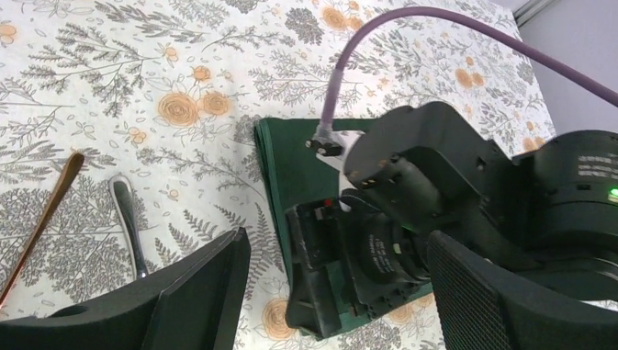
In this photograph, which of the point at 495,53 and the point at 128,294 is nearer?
the point at 128,294

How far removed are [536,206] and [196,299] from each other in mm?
178

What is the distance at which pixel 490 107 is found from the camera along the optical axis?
693 millimetres

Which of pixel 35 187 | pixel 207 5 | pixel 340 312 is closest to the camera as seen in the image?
pixel 340 312

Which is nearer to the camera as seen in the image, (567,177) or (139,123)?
(567,177)

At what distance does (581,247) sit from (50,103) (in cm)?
42.2

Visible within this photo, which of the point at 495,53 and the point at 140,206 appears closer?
the point at 140,206

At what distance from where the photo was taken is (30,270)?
0.32 meters

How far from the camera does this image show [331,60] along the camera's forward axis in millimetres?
554

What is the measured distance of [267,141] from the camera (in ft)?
1.47

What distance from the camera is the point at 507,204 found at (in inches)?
8.34

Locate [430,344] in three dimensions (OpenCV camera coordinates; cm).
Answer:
(14.4, 20.1, 45.0)

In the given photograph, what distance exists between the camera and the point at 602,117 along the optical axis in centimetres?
73.9

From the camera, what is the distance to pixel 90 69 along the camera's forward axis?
40.1cm

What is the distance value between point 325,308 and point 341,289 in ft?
0.06

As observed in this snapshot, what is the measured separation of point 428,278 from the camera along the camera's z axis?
0.880ft

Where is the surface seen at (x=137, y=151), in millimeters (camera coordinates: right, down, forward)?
(-163, -22, 390)

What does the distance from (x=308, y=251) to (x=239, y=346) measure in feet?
0.44

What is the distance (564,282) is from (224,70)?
1.319ft

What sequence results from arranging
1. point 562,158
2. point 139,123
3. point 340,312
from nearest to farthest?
point 562,158, point 340,312, point 139,123

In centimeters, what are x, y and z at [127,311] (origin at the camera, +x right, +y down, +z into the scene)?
(-3.3, 2.5, 7.3)

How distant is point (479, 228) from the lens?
202 millimetres

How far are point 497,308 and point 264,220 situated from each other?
35.2cm
